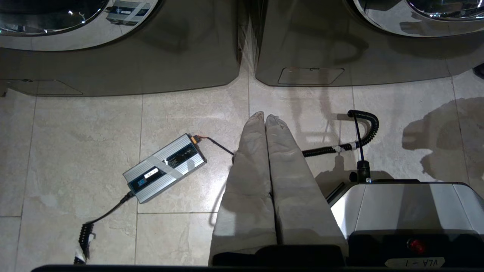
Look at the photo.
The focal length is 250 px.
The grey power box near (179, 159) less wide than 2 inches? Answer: No.
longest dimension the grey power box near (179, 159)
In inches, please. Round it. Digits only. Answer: 9
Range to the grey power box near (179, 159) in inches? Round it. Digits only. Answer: 28
